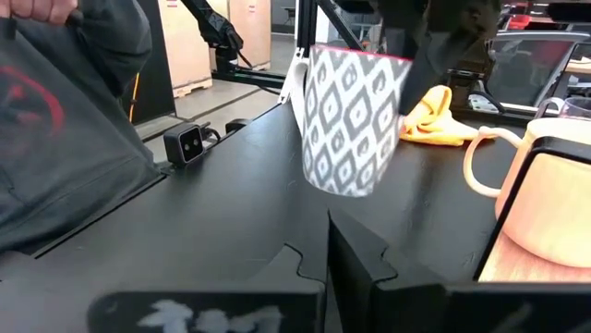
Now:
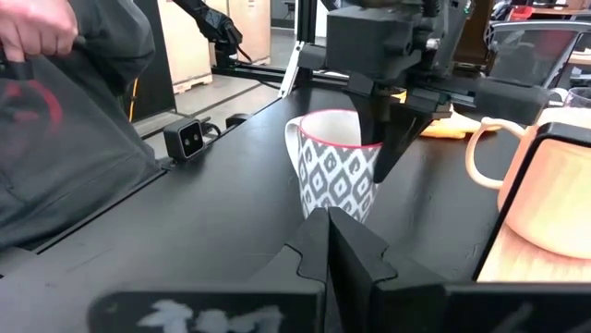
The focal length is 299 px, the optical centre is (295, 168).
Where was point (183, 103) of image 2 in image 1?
[182, 107]
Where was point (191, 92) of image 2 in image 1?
[191, 96]
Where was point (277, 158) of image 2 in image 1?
[275, 164]
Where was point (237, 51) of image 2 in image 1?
[238, 56]
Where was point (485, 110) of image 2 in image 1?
[482, 118]
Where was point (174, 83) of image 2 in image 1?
[174, 87]
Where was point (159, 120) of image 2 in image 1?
[158, 124]
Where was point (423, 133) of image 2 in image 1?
[422, 140]
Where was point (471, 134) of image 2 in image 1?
[469, 142]
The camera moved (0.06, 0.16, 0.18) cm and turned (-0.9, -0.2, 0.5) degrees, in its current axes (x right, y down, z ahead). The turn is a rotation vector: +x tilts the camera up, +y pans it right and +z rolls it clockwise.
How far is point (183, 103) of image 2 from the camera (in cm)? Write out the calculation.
Match in image 1: (182, 107)
Lens distortion: small
Without the rotation = (182, 107) rotated by (0.9, 0.2, -0.5) degrees = (182, 103)
Shift in x = 182 - 183 = -1 px, too small to triangulate
Depth: about 302.6 cm
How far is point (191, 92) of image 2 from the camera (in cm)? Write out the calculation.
Match in image 1: (191, 96)
Lens distortion: small
Without the rotation = (191, 96) rotated by (0.9, 0.2, -0.5) degrees = (191, 92)
Shift in x = 191 - 191 = 0 px, too small to triangulate
Depth: about 337.3 cm
